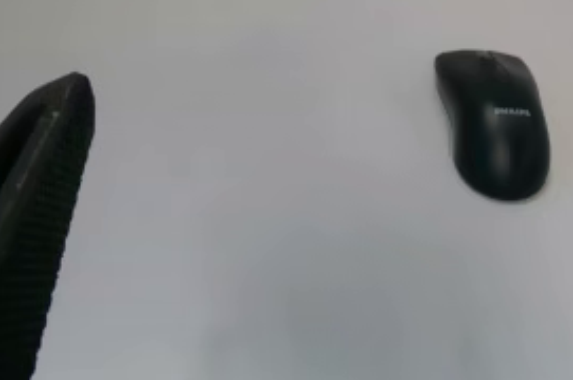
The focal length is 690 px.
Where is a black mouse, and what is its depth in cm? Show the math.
Pixel: (487, 85)
Edge pixels: (452, 132), (541, 113)
Size in pixels = √((541 - 452)² + (132 - 113)²) = 91 px
Real size ≈ 5.0 cm
Distance = focal length × real size / size in pixels = 690 × 5.0 / 91 = 37.9 cm
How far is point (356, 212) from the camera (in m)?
0.371
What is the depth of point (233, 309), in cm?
32.5
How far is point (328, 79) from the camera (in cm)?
44.5
